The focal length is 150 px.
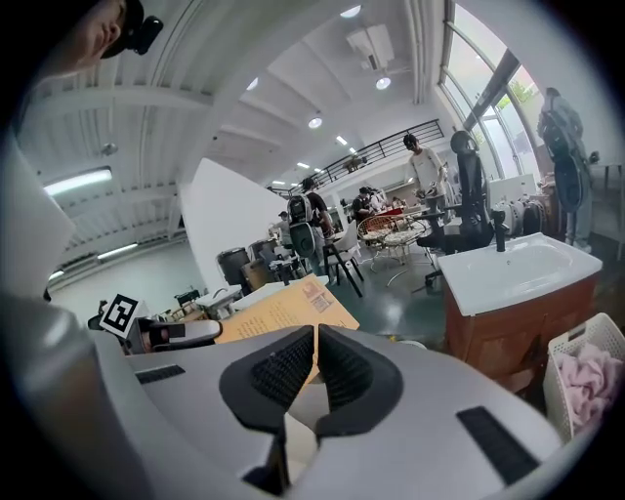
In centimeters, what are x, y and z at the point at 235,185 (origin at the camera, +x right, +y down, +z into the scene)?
(-199.4, -158.8, 320.4)

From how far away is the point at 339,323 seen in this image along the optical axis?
324mm

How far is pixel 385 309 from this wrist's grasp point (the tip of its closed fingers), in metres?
1.35

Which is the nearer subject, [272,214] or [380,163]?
[272,214]

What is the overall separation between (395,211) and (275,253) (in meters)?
2.66

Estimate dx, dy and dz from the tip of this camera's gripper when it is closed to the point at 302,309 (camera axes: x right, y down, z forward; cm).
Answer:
(-2.4, 7.7, 19.9)

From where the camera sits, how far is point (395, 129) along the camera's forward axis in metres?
4.86

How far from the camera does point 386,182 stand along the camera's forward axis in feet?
17.80

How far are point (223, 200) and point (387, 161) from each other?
5978mm

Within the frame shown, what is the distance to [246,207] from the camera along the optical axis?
341.0 cm

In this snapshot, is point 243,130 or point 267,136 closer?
point 243,130

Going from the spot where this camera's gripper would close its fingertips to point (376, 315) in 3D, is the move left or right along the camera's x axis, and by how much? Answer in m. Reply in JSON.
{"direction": "right", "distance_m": 0.528}

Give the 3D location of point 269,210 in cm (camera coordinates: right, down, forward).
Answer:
(-139.0, -113.6, 411.6)

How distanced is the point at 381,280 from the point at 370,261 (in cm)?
93.0

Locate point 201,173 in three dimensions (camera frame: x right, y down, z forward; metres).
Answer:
(-2.373, -1.570, 2.385)

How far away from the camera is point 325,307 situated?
0.34m

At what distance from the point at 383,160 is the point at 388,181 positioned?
0.88 metres

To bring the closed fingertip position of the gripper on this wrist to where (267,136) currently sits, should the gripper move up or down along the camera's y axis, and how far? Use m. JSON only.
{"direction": "up", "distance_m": 4.055}

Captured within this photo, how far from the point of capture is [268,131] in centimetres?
413.7

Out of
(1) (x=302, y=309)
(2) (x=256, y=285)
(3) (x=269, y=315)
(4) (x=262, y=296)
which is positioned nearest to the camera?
(3) (x=269, y=315)

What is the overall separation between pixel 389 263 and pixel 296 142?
5.70m

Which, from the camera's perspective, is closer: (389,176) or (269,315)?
(269,315)

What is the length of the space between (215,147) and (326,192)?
4.85 metres

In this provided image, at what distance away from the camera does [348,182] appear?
6.07m

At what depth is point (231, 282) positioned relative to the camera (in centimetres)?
245.2

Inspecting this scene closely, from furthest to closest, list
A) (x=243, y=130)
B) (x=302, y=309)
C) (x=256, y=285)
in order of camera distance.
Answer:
1. (x=243, y=130)
2. (x=256, y=285)
3. (x=302, y=309)

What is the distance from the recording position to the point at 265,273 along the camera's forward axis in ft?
8.93
